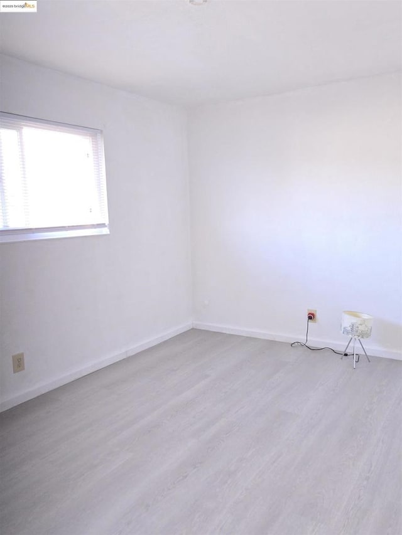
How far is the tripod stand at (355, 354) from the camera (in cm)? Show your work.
Edges: (358, 337), (368, 362)
True span ≈ 22.6 cm
Span in the image = √((368 - 358)² + (362 - 337)²) = 27 px
Focal length ≈ 410 px
Depth = focal length · true span / span in the image = 410 · 22.6 / 27 = 343.2 cm
